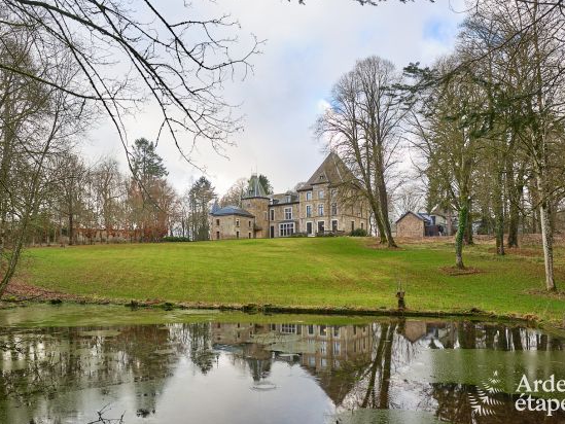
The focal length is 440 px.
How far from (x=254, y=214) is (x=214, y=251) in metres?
31.6

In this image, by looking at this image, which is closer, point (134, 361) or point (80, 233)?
point (134, 361)

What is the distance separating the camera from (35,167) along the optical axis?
30.7ft

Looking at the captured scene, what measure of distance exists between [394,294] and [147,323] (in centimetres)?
953

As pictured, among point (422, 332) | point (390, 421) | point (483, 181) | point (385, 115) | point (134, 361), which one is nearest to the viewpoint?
point (390, 421)

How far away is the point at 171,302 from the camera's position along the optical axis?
49.6 feet

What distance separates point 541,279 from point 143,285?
16894 millimetres

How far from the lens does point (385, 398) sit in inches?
230

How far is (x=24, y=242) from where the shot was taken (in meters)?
14.0

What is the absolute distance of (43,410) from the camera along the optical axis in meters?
5.36

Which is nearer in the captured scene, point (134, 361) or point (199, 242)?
point (134, 361)

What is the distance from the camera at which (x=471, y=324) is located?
1134cm

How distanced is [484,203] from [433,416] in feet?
61.8

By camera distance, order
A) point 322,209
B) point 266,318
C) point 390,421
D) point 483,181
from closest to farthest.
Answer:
point 390,421 → point 266,318 → point 483,181 → point 322,209

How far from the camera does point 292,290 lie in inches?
715

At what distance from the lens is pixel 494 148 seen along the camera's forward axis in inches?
636

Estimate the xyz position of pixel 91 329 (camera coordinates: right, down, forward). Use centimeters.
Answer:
(-460, 283, 1063)

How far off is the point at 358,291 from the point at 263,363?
11013 mm

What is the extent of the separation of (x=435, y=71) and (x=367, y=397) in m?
4.87

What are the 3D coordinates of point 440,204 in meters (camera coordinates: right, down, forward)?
(8.70, -0.42, 24.49)

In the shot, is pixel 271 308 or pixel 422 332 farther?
pixel 271 308

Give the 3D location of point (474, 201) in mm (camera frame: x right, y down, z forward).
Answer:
(11237, -628, 26086)

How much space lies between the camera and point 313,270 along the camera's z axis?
76.8ft
